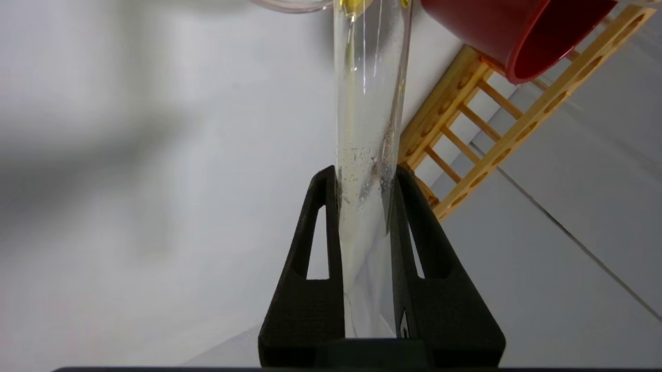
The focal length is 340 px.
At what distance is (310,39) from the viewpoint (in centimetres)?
19.1

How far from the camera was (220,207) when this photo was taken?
262 mm

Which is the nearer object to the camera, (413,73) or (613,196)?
(413,73)

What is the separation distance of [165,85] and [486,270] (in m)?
0.529

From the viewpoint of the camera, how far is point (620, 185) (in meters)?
0.399

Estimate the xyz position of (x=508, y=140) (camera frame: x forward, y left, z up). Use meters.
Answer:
(0.279, -0.145, 0.041)

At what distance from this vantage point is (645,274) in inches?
15.58

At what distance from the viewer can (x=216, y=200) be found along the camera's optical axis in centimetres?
25.3

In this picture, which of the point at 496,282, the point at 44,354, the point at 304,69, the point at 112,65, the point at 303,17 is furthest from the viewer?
the point at 496,282

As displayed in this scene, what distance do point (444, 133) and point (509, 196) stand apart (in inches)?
7.87

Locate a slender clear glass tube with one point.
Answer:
(369, 129)

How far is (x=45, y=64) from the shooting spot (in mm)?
122

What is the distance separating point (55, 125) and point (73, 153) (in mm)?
17

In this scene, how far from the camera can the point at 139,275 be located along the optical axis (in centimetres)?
26.2

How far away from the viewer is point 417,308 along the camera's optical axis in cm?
10.7

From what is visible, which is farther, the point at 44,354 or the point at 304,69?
the point at 44,354

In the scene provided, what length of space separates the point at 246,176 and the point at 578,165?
41.7 cm

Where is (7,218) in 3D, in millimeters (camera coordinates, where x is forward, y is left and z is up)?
(157, 154, -14)
